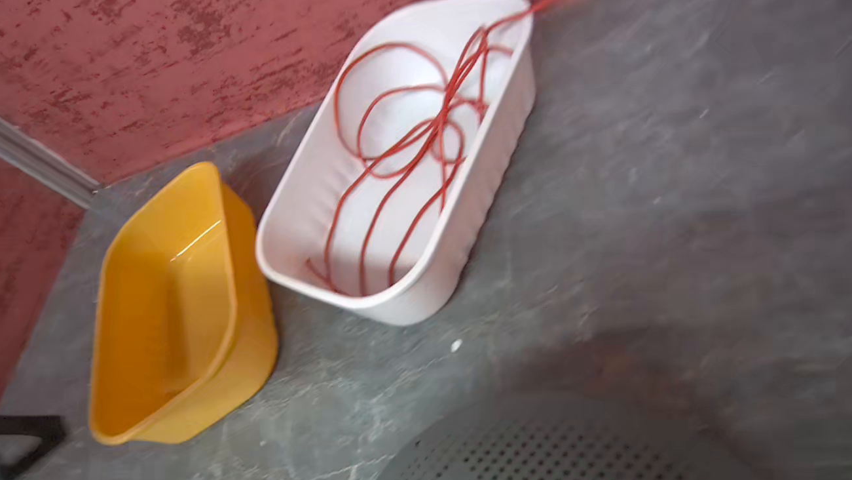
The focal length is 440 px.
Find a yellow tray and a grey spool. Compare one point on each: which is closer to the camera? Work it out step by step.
Yellow tray: at (183, 327), depth ≈ 45.8 cm
Grey spool: at (537, 466), depth ≈ 18.5 cm
Depths: 18.5 < 45.8
Answer: grey spool
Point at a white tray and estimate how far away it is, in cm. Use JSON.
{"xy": [437, 23], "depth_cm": 36.2}
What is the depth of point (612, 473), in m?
0.171
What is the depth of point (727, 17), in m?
0.296
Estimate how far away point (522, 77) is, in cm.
30.3
